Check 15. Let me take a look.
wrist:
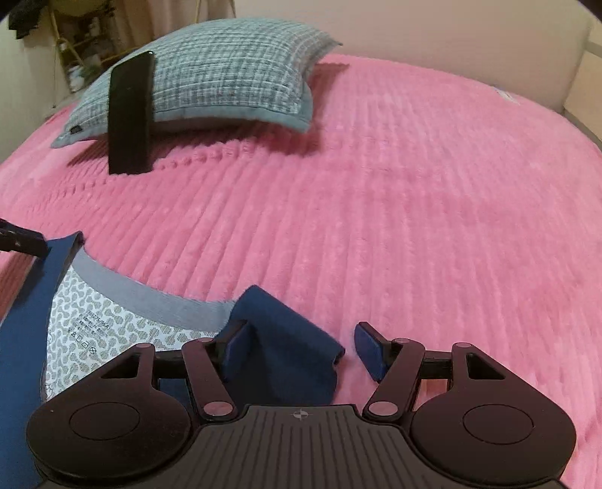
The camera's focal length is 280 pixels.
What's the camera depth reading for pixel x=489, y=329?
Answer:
12.8 cm
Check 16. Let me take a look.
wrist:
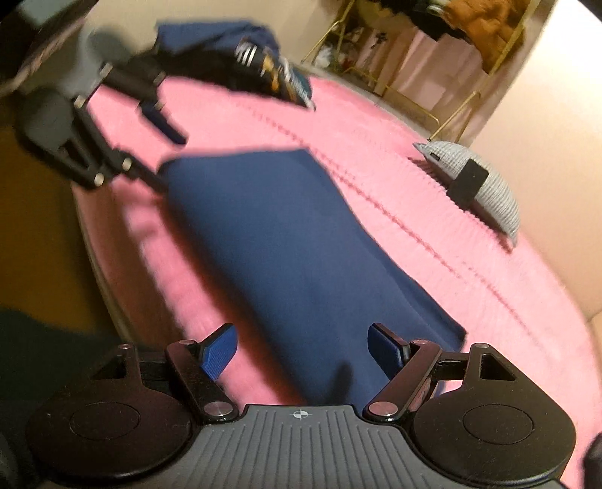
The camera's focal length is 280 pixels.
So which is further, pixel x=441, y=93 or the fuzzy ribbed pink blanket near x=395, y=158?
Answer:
pixel x=441, y=93
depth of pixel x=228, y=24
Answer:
50.1 cm
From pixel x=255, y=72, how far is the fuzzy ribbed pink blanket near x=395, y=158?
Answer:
42.5 cm
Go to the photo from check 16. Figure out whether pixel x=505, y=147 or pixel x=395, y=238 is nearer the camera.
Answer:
pixel x=395, y=238
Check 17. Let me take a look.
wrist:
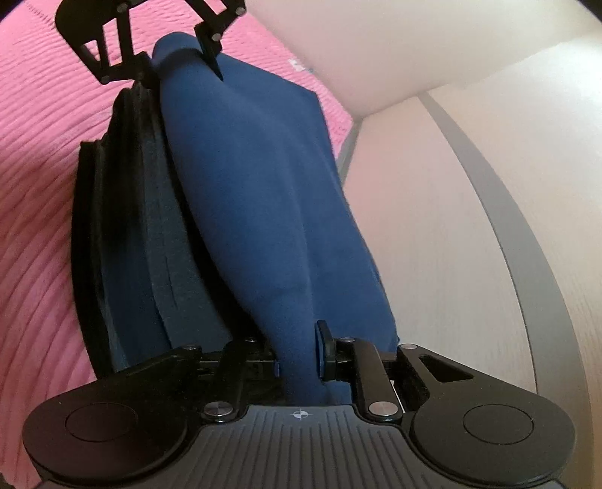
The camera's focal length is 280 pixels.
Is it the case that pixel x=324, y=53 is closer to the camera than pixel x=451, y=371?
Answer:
no
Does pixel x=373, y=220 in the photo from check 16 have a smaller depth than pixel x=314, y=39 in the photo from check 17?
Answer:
yes
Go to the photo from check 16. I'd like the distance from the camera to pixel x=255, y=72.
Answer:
56.9 cm
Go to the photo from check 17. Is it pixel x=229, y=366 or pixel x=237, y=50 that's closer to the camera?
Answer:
pixel x=229, y=366
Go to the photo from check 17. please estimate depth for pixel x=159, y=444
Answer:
4.3 cm
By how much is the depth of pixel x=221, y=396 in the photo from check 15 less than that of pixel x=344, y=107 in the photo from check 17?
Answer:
118.4 cm
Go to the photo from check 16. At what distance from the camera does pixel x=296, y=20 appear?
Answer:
161.2 cm
